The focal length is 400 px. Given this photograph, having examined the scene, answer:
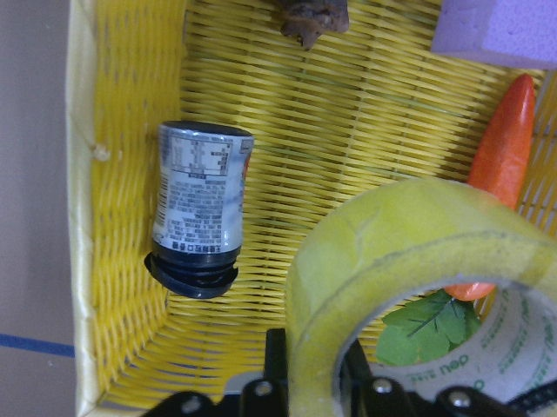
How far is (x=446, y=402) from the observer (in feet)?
0.341

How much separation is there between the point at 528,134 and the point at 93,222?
0.254m

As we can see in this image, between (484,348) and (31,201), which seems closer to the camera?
(484,348)

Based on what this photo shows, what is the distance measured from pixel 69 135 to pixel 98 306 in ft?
0.288

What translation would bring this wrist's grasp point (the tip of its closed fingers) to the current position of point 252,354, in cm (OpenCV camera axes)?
(-3.0, 4.1, 11.3)

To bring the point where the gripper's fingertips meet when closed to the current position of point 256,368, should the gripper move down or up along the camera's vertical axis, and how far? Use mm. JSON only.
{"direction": "down", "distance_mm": 47}

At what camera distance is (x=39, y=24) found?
0.217 meters

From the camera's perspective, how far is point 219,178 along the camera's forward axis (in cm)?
20.6

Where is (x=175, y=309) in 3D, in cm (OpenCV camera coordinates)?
(-7.3, 7.1, 28.3)

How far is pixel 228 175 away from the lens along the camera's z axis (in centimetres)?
20.8

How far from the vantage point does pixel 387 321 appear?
26.7cm

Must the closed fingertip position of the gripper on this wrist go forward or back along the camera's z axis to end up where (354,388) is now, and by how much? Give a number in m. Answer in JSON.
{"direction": "back", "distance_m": 0.040}

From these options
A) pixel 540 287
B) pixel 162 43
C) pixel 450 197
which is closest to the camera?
pixel 540 287

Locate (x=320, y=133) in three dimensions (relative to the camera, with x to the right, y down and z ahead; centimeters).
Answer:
(2.5, -4.7, 25.5)

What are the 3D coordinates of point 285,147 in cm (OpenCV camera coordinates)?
(0.3, -3.9, 25.6)

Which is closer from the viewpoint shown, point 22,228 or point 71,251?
point 71,251

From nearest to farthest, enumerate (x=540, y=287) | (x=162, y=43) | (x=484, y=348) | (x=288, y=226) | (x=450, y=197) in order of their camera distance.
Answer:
(x=540, y=287) < (x=450, y=197) < (x=484, y=348) < (x=162, y=43) < (x=288, y=226)

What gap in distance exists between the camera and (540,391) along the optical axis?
147mm

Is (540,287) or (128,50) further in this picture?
(128,50)

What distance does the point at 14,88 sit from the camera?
226mm

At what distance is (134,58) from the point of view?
18.6cm

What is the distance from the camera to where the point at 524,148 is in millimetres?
251

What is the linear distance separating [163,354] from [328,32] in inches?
8.72

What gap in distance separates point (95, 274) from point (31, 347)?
0.141 m

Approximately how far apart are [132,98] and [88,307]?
4.06 inches

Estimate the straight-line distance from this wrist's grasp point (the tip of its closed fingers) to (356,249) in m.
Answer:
0.055

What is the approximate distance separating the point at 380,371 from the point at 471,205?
90 millimetres
